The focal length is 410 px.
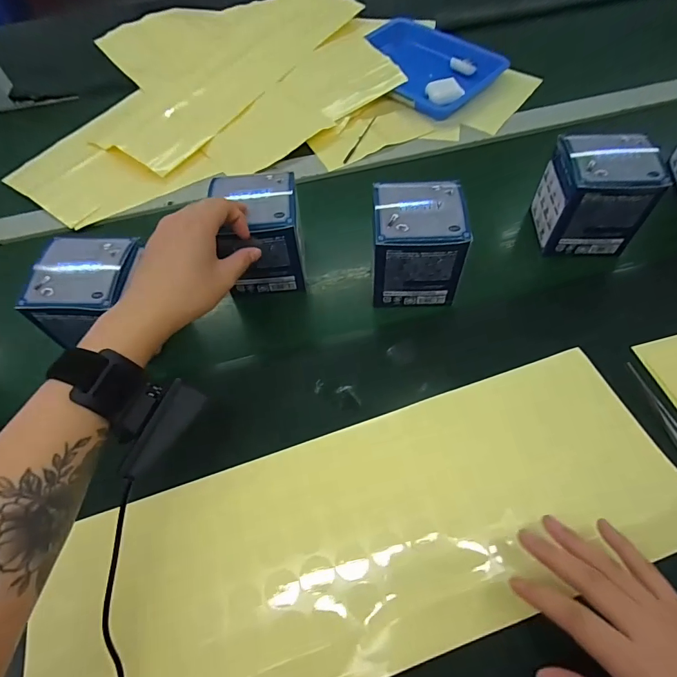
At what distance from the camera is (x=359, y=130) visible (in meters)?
0.570

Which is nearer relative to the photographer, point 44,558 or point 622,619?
point 44,558

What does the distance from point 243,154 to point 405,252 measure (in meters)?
0.320

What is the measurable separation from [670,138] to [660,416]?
15.85 inches

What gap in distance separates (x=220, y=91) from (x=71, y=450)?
588 mm

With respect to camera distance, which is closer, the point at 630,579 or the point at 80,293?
the point at 630,579

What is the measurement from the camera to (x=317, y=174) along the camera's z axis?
0.540 meters

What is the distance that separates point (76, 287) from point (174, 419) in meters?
0.154

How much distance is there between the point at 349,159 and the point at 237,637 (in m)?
0.526

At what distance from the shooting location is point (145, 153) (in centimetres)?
55.3

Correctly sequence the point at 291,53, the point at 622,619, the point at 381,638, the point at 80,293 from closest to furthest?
1. the point at 622,619
2. the point at 381,638
3. the point at 80,293
4. the point at 291,53

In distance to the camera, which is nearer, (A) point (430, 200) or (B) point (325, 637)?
(B) point (325, 637)

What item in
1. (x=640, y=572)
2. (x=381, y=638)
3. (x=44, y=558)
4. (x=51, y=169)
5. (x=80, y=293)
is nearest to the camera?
(x=44, y=558)

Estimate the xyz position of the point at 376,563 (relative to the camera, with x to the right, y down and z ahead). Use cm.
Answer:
(2.8, 16.5, 30.2)

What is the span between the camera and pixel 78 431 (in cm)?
22.4

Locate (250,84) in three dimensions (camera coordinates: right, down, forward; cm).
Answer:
(-13.5, -38.9, 62.8)

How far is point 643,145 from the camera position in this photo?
395 mm

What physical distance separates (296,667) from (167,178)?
0.546 m

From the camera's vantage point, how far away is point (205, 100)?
611 mm

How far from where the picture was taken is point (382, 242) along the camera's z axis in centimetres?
35.3

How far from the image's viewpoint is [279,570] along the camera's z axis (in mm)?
305

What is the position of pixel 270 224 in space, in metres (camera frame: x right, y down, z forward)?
(-0.062, -0.103, 0.372)

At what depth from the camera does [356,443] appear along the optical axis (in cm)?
35.0
